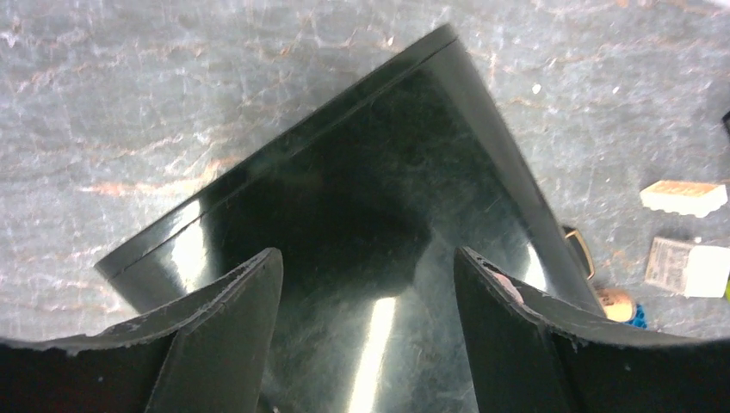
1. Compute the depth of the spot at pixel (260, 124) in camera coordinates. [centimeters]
That's 31.8 cm.
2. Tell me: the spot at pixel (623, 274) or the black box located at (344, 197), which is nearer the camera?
I'd say the black box located at (344, 197).
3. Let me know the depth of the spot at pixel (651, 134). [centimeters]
41.5 cm or so.
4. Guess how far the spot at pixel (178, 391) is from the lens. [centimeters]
That's 6.8 cm.
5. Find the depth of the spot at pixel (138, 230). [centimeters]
Approximately 30.7 cm.
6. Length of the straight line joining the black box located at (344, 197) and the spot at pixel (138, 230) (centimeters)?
23.9 cm
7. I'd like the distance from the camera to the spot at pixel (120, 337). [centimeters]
The spot at pixel (120, 337) sits about 6.4 cm away.
